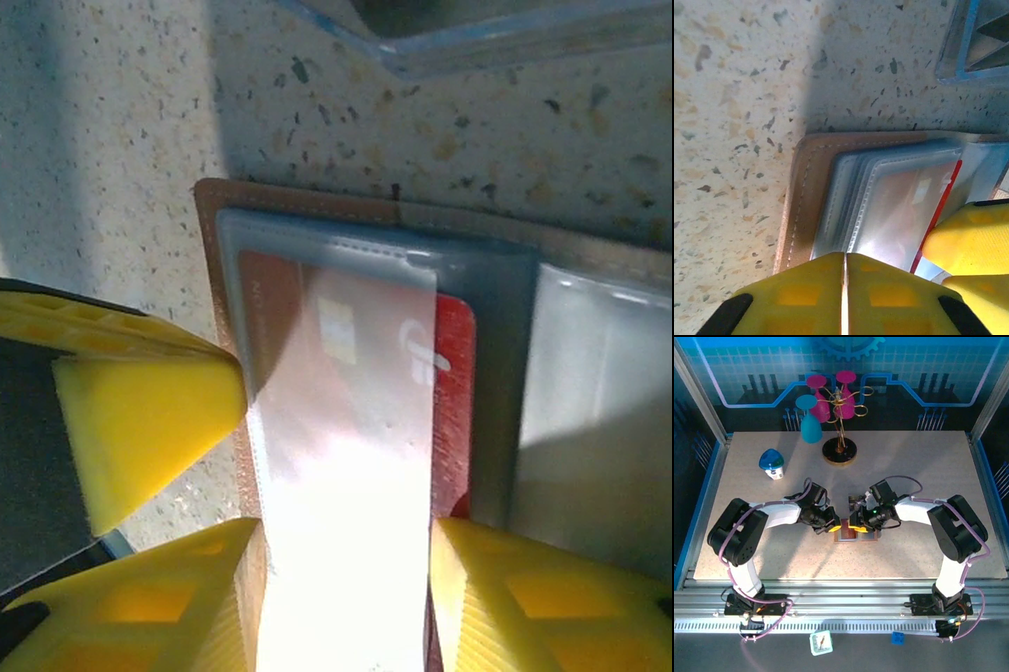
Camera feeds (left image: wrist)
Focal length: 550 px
How far to the left or right of where the gripper is pointing is the red credit card near (x=452, y=367)?
=> Right by 0.015 m
Work out how far the red credit card near (x=452, y=367) is from the camera's viewpoint.
=> 0.080 m
Should the arm shift up or down, in the image from its camera, to be aimed at the red credit card near (x=452, y=367)?
=> Up
